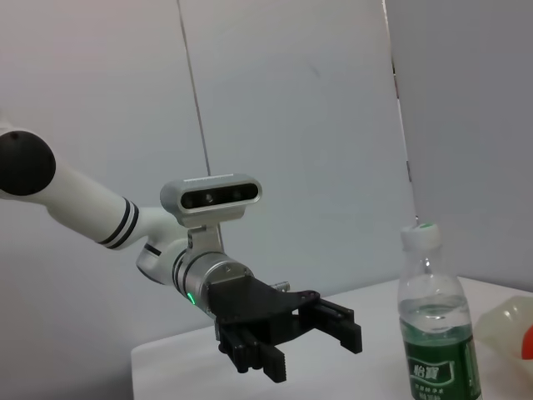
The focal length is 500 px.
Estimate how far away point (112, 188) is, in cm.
82.9
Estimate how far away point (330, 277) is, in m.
0.967
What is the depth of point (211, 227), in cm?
51.1
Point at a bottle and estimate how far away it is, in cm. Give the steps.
Pixel: (434, 320)
Edges: (400, 320), (469, 309)
Apparent span = √((469 − 400)² + (320 − 309)²) = 70 px
Real span ≈ 5.8 cm
Depth = focal length × real span / apparent span = 500 × 5.8 / 70 = 41.4 cm
